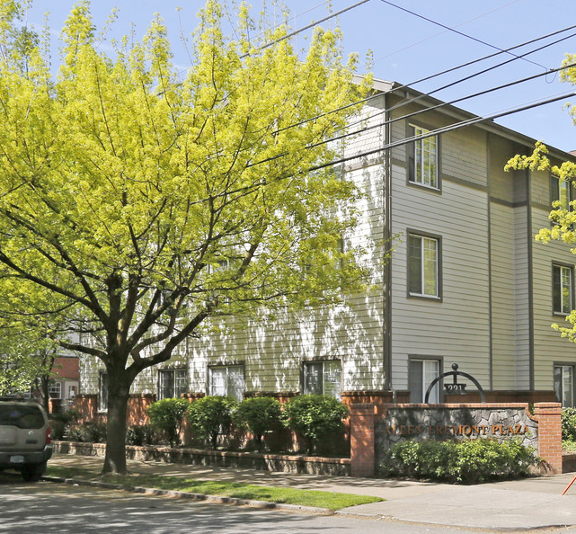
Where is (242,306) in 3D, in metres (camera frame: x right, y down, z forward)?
(-1.02, 0.87, 17.50)

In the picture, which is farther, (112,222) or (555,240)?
(555,240)

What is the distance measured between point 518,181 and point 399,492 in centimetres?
1428

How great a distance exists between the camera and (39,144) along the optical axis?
1551cm

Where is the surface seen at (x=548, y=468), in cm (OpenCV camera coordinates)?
(561, 434, 1696)

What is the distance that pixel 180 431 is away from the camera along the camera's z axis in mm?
24103

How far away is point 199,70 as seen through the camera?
49.0 ft

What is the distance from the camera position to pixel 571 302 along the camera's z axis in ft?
88.8

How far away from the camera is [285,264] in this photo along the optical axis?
17.5 metres

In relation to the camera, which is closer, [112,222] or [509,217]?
[112,222]

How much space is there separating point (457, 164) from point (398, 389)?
735 cm

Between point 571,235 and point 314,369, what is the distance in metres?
7.94

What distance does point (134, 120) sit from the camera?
15499mm

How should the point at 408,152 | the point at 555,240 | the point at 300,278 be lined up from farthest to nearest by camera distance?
the point at 555,240 > the point at 408,152 > the point at 300,278

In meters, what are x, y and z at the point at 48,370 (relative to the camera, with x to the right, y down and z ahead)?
(-8.52, 3.68, 28.00)

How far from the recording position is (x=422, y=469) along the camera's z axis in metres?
16.6

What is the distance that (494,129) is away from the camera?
24.3 metres

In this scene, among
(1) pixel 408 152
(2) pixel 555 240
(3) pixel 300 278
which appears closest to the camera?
(3) pixel 300 278

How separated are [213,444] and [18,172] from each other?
424 inches

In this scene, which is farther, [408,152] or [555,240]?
[555,240]

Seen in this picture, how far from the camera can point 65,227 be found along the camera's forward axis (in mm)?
15293

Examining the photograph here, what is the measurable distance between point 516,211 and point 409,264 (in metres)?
6.40

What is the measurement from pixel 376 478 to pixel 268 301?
184 inches
